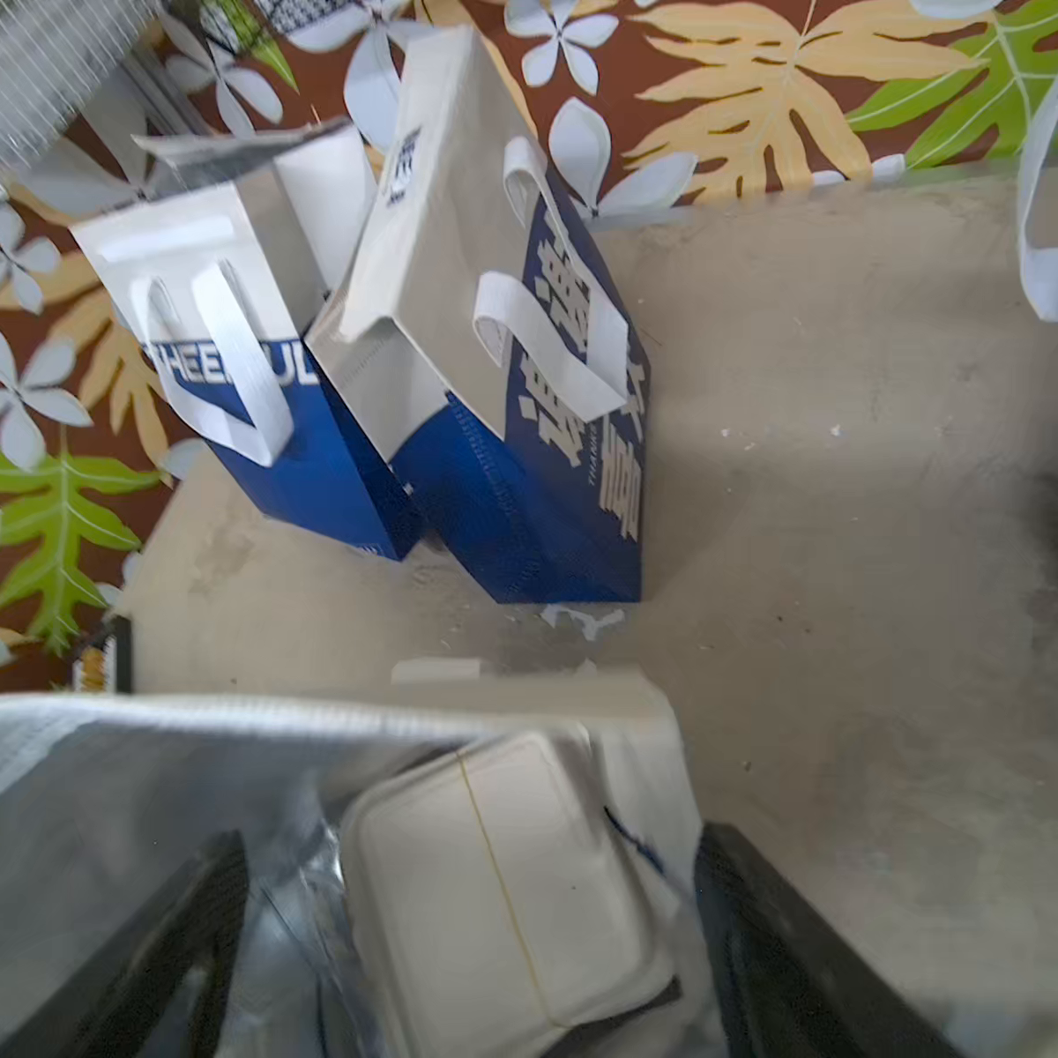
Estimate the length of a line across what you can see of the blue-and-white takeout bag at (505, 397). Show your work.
True size ≈ 28.1 cm
Opposite edges: (385, 166), (612, 600)
Size in pixels = √((612 − 385)² + (600 − 166)²) = 490 px
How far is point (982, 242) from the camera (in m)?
0.431
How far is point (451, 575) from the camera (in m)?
0.501
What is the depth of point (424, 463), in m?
0.335
